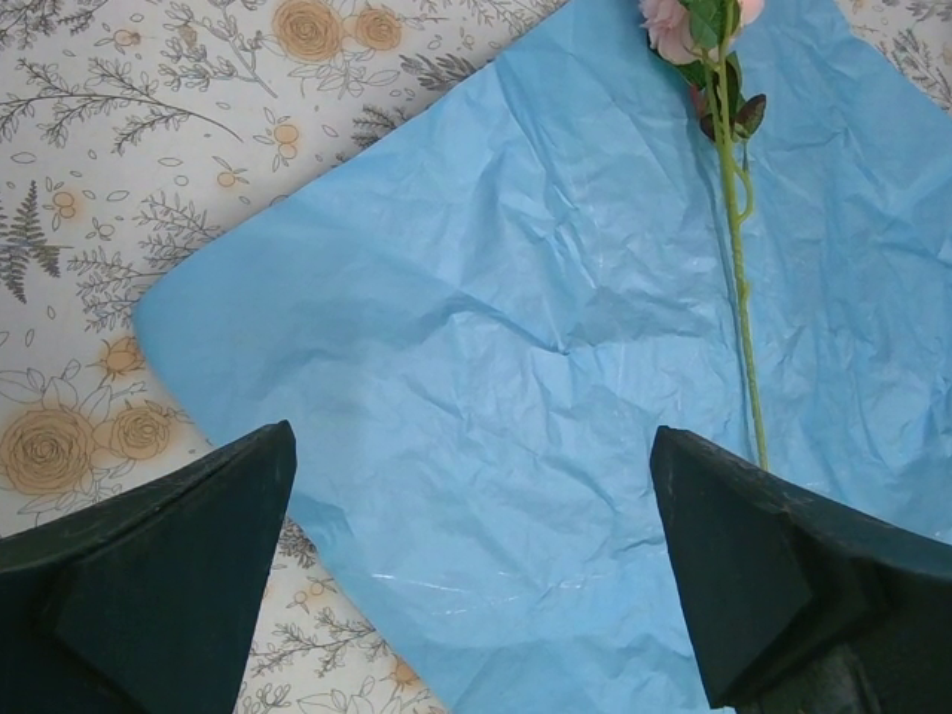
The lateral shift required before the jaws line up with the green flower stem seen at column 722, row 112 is 16 centimetres right.
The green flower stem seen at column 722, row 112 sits 41 centimetres from the camera.
